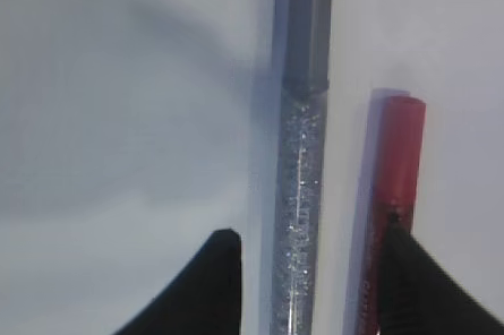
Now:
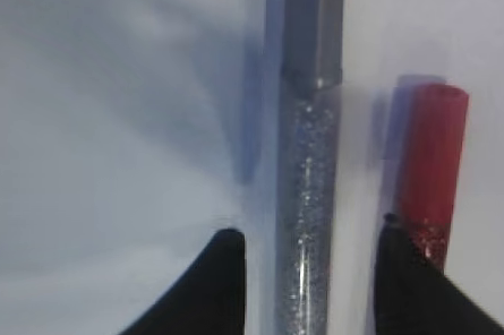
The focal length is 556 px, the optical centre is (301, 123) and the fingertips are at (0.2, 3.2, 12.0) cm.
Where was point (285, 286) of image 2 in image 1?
[280, 253]
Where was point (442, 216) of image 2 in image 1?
[407, 199]
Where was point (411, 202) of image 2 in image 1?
[383, 187]
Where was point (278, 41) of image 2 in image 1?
[281, 59]
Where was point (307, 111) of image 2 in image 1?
[302, 110]
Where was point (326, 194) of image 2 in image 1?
[315, 177]
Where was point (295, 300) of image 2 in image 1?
[288, 264]
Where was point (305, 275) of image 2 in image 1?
[297, 243]
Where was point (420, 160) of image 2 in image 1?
[389, 152]
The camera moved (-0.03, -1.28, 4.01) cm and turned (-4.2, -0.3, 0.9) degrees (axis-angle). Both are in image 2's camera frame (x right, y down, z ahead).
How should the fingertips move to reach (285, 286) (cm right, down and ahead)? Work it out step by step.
Match in image 1: (280, 253)
Lens distortion: small
Without the rotation = (280, 253) rotated by (4.2, 0.3, -0.9) degrees = (285, 211)
Parallax in y = 211 - 286 = -75 px
Pixels from centre = 211 - 123 = 88 px
Depth = (focal length * move down - pixels from centre * move ahead) / parallax = (556 * (-1.28) - 88 * 4.01) / (-75) = (-711.68 - 352.88) / (-75) = -1064.56 / (-75) = 14.2 cm
Right of the camera = (x - centre x) * depth / focal length = (285 - 301) * 14.2 / 556 = -0.4 cm
Down from the camera = (y - centre y) * depth / focal length = (286 - 123) * 14.2 / 556 = 4.2 cm
Offset = (right, down, depth) - fingertips = (-0.4, 4.2, 14.2) - (0.2, 3.2, 12.0) = (-0.6, 1.0, 2.2) cm
Between the fingers? no
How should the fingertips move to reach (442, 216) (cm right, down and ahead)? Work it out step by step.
Match in image 1: (407, 199)
Lens distortion: small
Without the rotation = (407, 199) rotated by (4.2, 0.3, -0.9) degrees = (410, 156)
Parallax in y = 156 - 216 = -60 px
Pixels from centre = 156 - 123 = 33 px
Depth = (focal length * move down - pixels from centre * move ahead) / parallax = (556 * (-1.28) - 33 * 4.01) / (-60) = (-711.68 - 132.33) / (-60) = -844.01 / (-60) = 14.1 cm
Right of the camera = (x - centre x) * depth / focal length = (442 - 301) * 14.1 / 556 = 3.6 cm
Down from the camera = (y - centre y) * depth / focal length = (216 - 123) * 14.1 / 556 = 2.4 cm
Offset = (right, down, depth) - fingertips = (3.6, 2.4, 14.1) - (0.2, 3.2, 12.0) = (3.4, -0.8, 2.1) cm
Between the fingers? no
